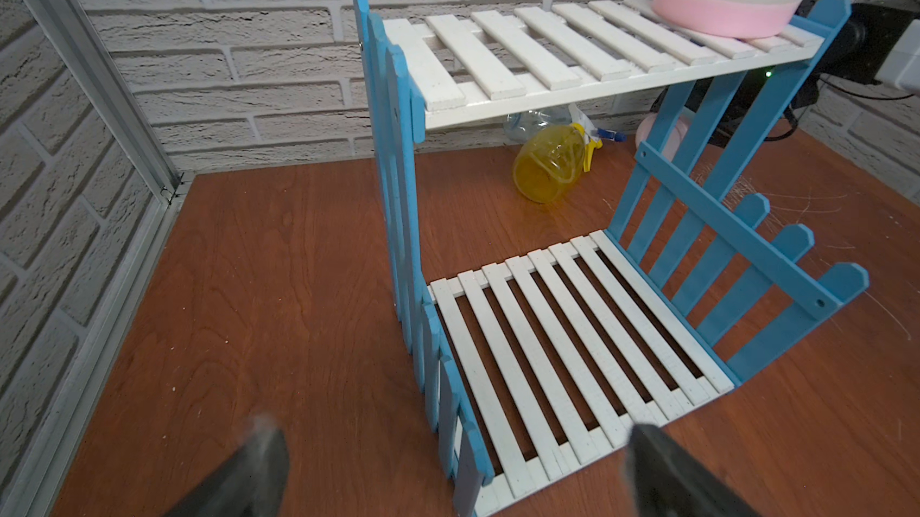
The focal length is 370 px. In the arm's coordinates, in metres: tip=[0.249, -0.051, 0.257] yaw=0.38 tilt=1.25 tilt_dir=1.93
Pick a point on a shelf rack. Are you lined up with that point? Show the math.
Shelf rack: at (430, 96)
Where the gripper would land if it went straight down: below the picture
Gap right in the picture ≈ -0.014 m
Gap up in the picture ≈ 0.124 m
Picture right, in the arm's axes = (cos(yaw), sin(yaw)) = (cos(0.38), sin(0.38)) = (0.929, 0.371)
Picture up, in the arm's axes = (-sin(yaw), cos(yaw)) = (-0.371, 0.929)
Move = gap right × picture right + gap up × picture up = -0.014 × (0.929, 0.371) + 0.124 × (-0.371, 0.929) = (-0.059, 0.110) m
Target = tip + move = (0.249, -0.051) + (-0.059, 0.110) = (0.190, 0.059) m
Distance to move = √((-0.059)² + 0.110²) = 0.125 m
Lined up (within 0.02 m)? 0.125 ≥ 0.02, so no
